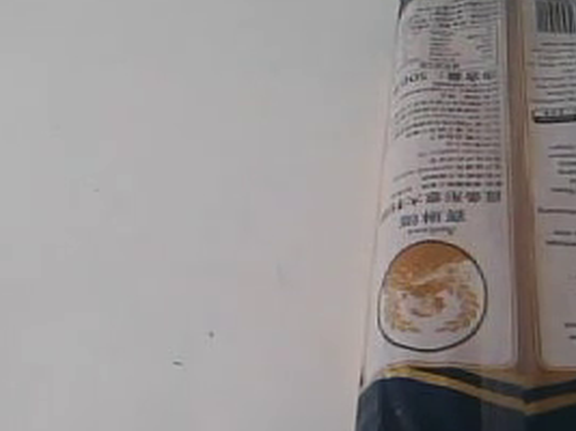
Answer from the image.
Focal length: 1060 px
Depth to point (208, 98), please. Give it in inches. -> ~17.2 inches
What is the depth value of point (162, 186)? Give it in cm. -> ~39.4 centimetres
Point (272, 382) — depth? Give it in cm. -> ~31.0 centimetres
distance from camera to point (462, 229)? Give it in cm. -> ~31.0 centimetres
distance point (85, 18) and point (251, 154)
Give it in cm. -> ~14.9 centimetres
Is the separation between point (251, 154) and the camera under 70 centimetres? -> yes
